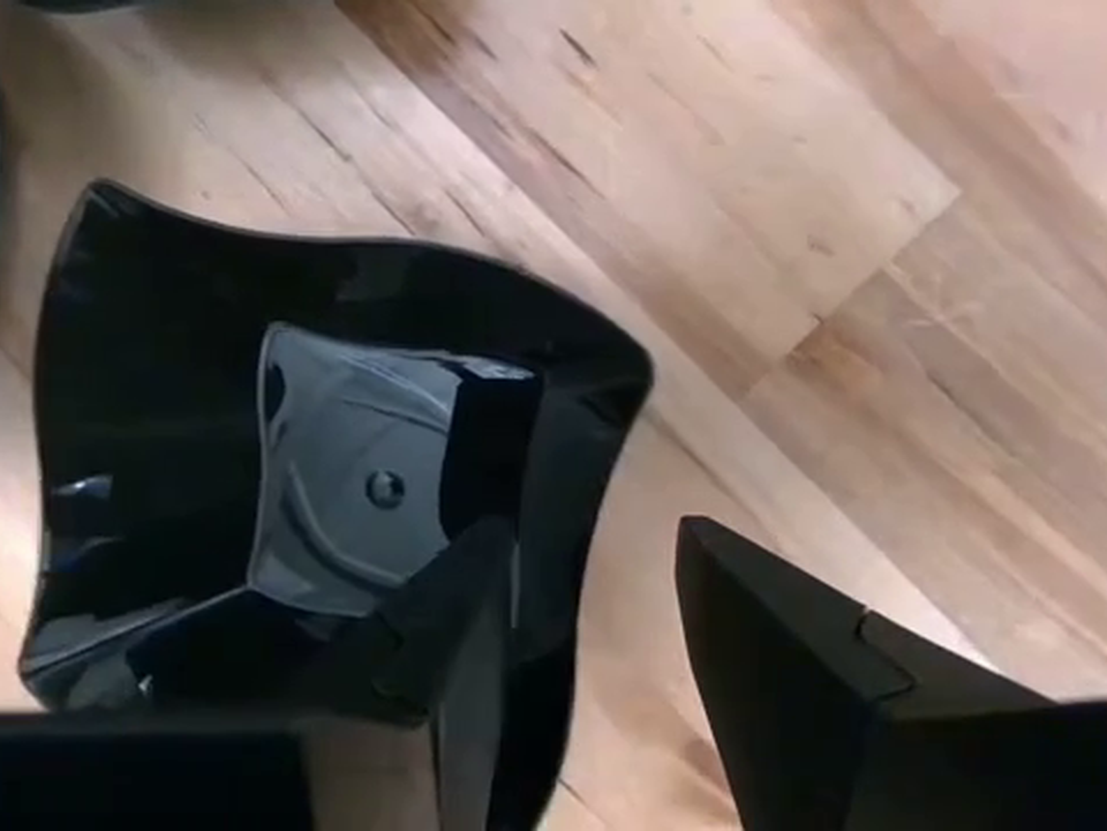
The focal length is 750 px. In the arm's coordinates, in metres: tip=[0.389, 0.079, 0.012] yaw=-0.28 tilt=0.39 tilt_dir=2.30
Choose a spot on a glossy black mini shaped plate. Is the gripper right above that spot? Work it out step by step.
Glossy black mini shaped plate: pixel (337, 407)
Spot straight below the gripper: (624, 512)
Error right in the picture ≈ -0.049 m
Error up in the picture ≈ 0.017 m
Picture right, in the arm's axes = (cos(yaw), sin(yaw)) = (cos(-0.28), sin(-0.28)) = (0.961, -0.276)
Picture up, in the arm's axes = (-sin(yaw), cos(yaw)) = (0.276, 0.961)
Move = error right × picture right + error up × picture up = -0.049 × (0.961, -0.276) + 0.017 × (0.276, 0.961) = (-0.042, 0.030) m
New position = tip + move = (0.389, 0.079) + (-0.042, 0.030) = (0.347, 0.109) m
Distance to move = √((-0.042)² + 0.030²) = 0.052 m
Lined up (within 0.02 m)? 0.052 ≥ 0.02, so no
